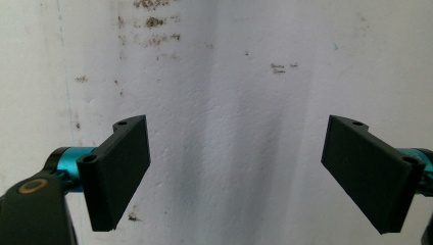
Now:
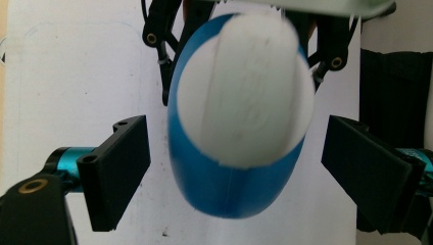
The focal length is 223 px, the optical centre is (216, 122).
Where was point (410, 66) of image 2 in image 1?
out of view
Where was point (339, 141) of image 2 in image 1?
on the gripper
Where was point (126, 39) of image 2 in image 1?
out of view
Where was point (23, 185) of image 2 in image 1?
on the gripper
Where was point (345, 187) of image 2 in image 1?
on the gripper
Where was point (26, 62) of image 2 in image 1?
out of view
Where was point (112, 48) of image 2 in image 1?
out of view
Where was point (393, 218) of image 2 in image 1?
on the gripper
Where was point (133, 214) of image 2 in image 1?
hidden
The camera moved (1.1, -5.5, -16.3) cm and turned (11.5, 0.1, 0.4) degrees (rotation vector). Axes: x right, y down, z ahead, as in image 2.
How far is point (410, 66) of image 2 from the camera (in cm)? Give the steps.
In image 1: out of view, so can't triangulate
Estimated depth ≈ 37.2 cm
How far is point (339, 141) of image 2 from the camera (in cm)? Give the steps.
In image 1: it moves with the camera, so can't triangulate
Estimated depth ≈ 9.3 cm
